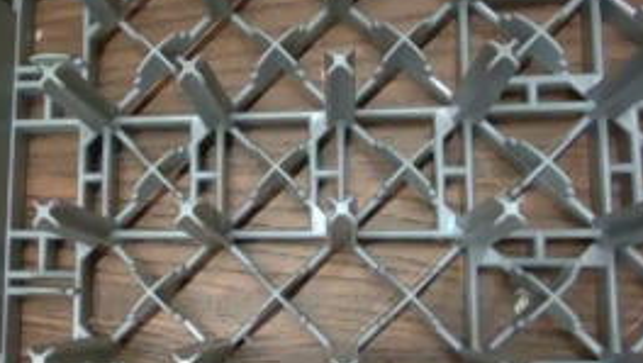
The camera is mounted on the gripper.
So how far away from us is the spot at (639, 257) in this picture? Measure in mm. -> 337 millimeters.
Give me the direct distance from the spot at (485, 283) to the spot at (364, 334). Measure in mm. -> 54 millimeters.
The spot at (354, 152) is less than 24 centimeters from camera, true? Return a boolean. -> False
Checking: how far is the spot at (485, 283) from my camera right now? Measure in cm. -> 34.6 centimeters.
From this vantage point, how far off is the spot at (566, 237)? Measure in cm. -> 34.4 centimeters.
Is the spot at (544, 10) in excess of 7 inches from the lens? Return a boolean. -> True
